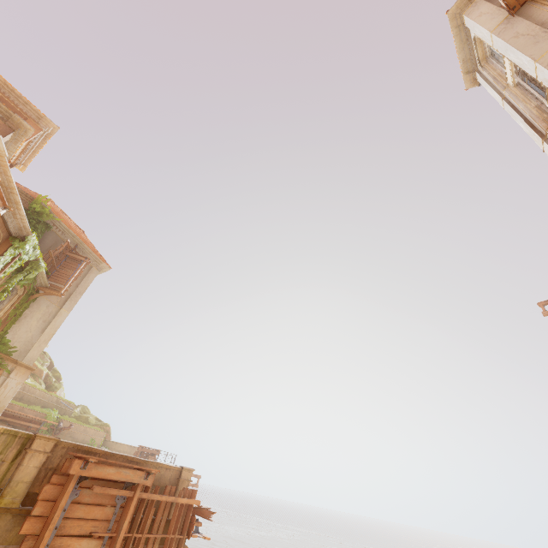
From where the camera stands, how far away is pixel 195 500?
10.1 m

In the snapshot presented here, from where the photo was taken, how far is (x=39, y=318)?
1769cm

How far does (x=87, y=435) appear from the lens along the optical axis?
25312 mm

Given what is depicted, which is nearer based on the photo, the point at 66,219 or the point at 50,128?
the point at 50,128

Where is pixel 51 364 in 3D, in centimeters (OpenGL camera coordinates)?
(-2899, -1179, -3575)

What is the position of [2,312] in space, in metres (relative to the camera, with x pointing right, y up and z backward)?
(-15.38, -2.16, -15.55)

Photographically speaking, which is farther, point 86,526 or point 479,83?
point 479,83

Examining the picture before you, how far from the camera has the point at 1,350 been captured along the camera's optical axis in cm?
1560

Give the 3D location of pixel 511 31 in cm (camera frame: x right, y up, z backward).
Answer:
(827, 844, -953)

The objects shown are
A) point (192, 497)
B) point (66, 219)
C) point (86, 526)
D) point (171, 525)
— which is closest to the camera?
point (86, 526)

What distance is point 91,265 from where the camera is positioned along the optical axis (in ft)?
69.8

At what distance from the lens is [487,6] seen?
11.4m

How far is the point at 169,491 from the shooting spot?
31.6 ft

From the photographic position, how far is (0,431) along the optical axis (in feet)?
22.4

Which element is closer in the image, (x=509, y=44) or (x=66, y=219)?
(x=509, y=44)

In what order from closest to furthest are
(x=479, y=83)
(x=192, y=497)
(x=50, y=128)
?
(x=192, y=497)
(x=479, y=83)
(x=50, y=128)

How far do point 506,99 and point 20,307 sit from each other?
27.4 m

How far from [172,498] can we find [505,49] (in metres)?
19.6

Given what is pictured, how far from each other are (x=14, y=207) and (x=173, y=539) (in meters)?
14.8

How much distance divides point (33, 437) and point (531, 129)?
18934 millimetres

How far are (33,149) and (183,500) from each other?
2340 cm

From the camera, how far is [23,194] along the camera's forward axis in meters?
17.1

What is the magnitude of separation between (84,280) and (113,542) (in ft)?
57.5
